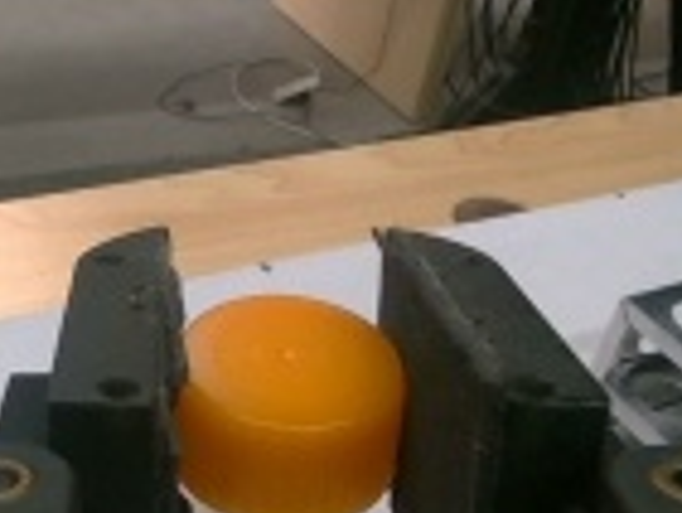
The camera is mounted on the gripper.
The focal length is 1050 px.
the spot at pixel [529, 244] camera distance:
48 centimeters
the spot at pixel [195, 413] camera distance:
9 centimeters
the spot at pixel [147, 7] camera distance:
229 centimeters
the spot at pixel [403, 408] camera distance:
10 centimeters
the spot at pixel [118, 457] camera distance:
7 centimeters
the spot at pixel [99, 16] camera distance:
222 centimeters
